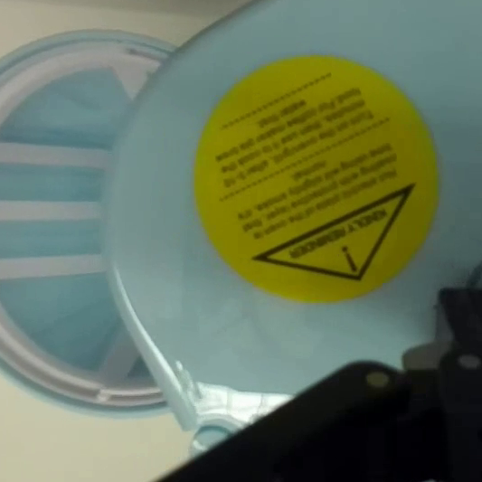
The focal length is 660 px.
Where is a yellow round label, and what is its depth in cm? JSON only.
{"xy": [316, 186], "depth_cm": 17.2}
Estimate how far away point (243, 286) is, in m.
0.178
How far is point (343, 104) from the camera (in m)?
0.168
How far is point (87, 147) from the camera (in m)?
0.223
